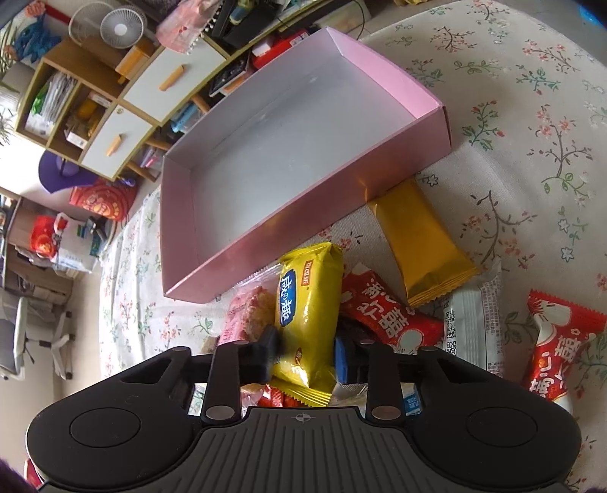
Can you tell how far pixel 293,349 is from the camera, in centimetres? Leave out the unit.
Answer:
12.0
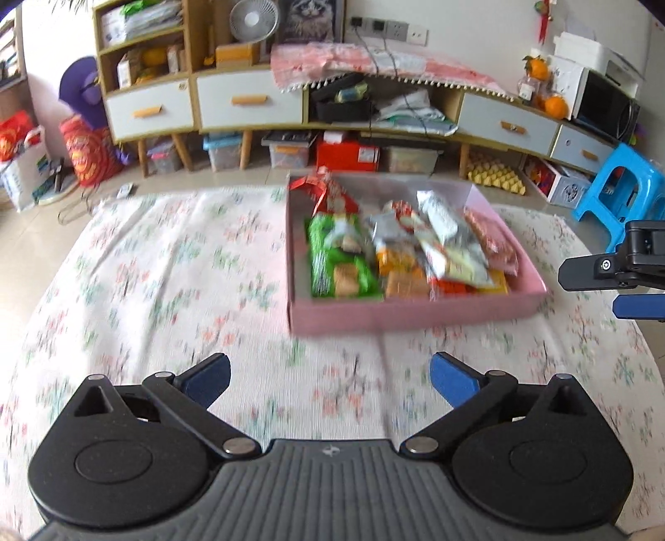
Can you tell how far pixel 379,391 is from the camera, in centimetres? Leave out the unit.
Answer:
21.9
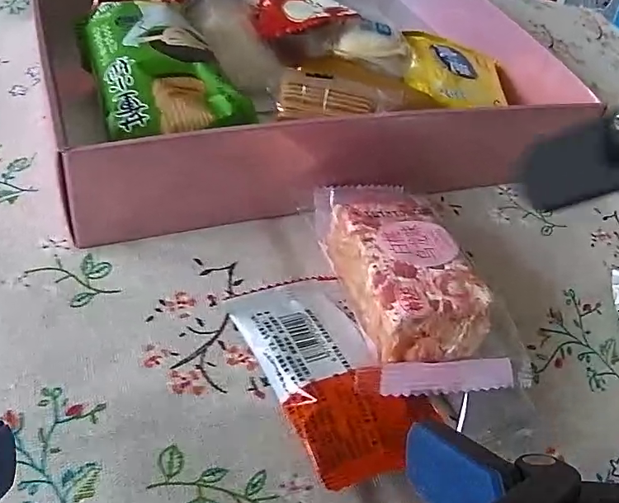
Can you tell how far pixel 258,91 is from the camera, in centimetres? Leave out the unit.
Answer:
27.5
